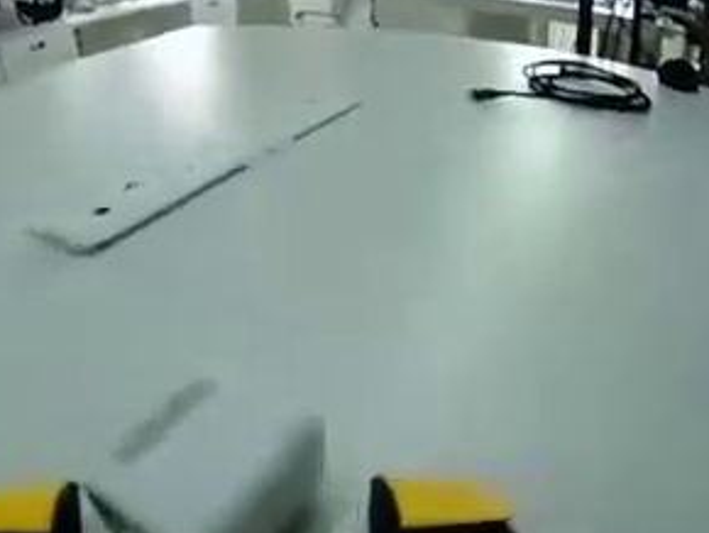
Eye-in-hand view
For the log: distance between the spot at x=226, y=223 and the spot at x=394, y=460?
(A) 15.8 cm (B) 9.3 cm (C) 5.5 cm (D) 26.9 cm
(A)
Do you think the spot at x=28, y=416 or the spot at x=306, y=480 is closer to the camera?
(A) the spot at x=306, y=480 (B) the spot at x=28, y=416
(A)
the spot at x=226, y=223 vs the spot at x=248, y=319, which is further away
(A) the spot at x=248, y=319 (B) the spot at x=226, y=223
(B)
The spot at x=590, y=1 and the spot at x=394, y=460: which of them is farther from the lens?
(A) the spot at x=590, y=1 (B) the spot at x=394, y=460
(A)
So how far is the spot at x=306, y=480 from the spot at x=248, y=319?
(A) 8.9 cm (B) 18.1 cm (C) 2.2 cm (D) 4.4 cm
(A)
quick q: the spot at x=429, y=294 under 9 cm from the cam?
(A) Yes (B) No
(B)
